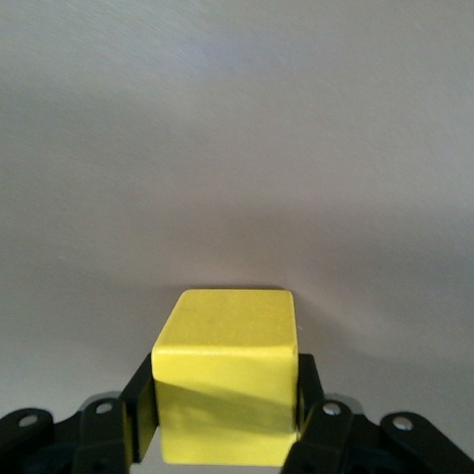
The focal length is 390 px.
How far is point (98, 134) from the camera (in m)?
0.163
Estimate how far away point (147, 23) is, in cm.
15.0
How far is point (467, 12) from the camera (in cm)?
14.1
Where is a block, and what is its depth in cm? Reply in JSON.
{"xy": [224, 388], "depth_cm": 13.3}
